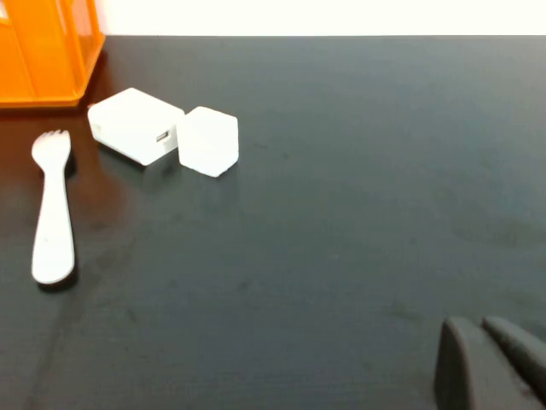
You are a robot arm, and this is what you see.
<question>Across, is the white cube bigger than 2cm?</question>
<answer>Yes</answer>
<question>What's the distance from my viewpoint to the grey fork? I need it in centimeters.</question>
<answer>32.3</answer>
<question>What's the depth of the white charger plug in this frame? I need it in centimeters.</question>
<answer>36.4</answer>
